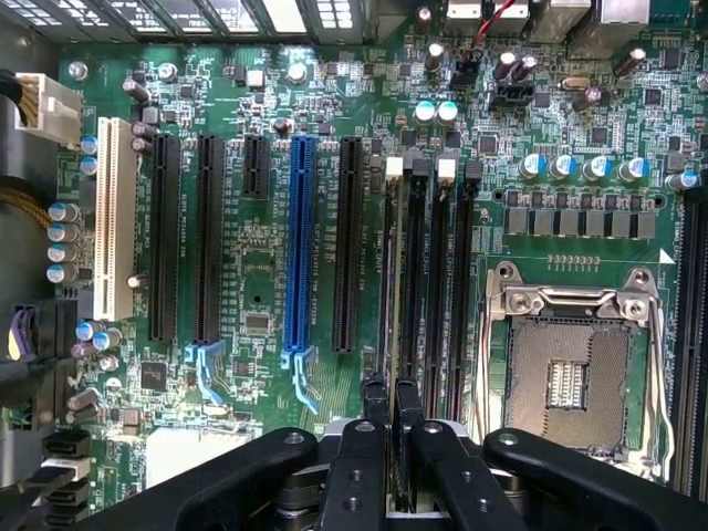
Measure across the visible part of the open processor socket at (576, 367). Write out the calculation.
True span ≈ 7.8 cm
Edges: (476, 360), (663, 374)
Span in the image = √((663 − 476)² + (374 − 360)²) = 188 px
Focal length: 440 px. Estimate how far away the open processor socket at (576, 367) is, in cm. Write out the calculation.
Distance = focal length × true span / span in the image = 440 × 7.8 / 188 = 18.3 cm
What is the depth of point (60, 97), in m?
0.18
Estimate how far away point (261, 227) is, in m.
0.19
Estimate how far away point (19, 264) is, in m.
0.19
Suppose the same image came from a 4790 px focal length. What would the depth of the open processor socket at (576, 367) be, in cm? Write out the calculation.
Distance = focal length × true span / span in the image = 4790 × 7.8 / 188 = 198.7 cm
